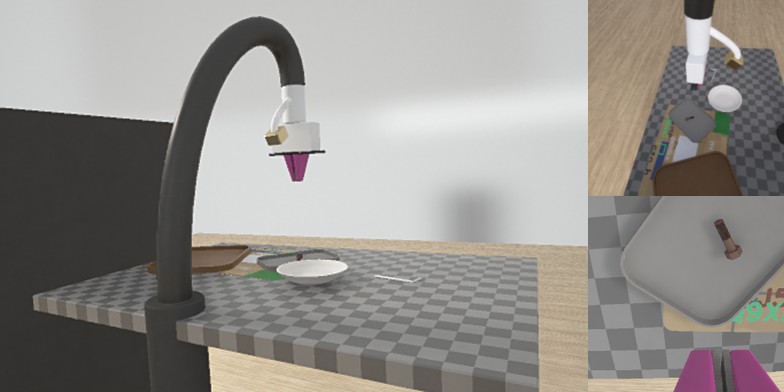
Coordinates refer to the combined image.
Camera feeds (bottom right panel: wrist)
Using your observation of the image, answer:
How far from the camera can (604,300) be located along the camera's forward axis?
0.309 m

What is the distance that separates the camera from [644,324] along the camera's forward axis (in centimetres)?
32.5

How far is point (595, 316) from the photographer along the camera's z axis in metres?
0.320

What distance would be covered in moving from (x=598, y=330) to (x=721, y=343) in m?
0.125

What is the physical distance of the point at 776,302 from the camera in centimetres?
31.3

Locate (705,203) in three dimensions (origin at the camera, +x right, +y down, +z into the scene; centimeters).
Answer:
(1.6, -7.1, 25.9)

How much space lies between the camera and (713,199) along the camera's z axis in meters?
0.257

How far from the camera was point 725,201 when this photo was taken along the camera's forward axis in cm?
25.8

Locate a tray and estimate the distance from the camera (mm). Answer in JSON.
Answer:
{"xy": [752, 210], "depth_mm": 262}

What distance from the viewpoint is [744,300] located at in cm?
30.3

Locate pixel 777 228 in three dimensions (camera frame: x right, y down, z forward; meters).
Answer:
(0.076, -0.054, 0.270)

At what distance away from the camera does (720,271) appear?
0.956 ft

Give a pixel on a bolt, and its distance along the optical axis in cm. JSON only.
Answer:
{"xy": [728, 240], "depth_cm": 26.5}
